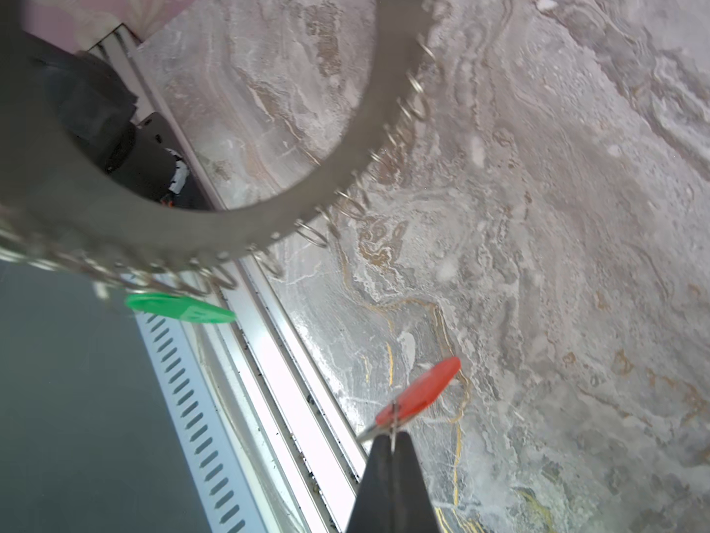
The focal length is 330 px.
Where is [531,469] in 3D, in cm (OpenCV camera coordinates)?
(12.3, 13.1, 21.8)

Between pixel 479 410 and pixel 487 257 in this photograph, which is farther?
pixel 487 257

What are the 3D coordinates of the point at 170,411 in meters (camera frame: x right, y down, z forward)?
(-0.162, 0.121, 0.318)

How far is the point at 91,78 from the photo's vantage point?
0.923 feet

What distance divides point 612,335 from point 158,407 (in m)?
0.38

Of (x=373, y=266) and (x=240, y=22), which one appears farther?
(x=240, y=22)

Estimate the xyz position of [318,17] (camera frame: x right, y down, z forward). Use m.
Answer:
(-0.042, -0.288, 0.414)

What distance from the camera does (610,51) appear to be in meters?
0.29

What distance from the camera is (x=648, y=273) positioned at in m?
0.23

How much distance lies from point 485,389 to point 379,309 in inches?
4.01

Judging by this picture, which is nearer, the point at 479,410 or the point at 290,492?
the point at 479,410

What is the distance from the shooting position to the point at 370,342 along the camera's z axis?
0.28 metres

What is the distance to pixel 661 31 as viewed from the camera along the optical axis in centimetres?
27.6

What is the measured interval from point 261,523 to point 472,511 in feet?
0.52

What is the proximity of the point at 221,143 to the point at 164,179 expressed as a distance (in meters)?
0.07

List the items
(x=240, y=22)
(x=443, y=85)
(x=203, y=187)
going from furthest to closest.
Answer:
(x=240, y=22) > (x=203, y=187) > (x=443, y=85)

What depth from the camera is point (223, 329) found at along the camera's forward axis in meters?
0.33

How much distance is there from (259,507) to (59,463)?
205 mm

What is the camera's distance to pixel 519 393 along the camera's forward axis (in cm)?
23.3

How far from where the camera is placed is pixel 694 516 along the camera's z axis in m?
0.18

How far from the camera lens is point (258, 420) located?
0.29 meters

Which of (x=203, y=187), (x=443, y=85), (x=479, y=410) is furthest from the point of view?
(x=203, y=187)

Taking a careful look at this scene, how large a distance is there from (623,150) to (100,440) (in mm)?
522
